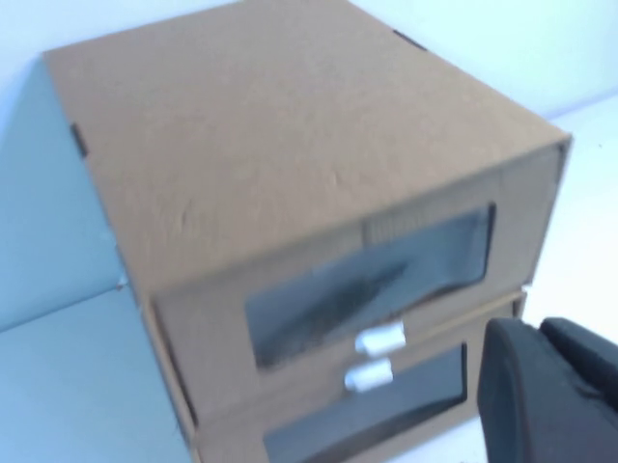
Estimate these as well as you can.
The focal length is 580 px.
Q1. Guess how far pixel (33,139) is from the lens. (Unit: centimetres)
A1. about 52.8 cm

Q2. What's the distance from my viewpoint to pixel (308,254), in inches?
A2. about 12.9 in

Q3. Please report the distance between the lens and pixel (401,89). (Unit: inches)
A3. about 17.0 in

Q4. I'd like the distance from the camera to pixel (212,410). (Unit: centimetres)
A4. about 36.0 cm

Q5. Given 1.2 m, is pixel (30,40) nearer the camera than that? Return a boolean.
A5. true

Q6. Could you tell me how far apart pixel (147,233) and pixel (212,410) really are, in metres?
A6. about 0.117 m

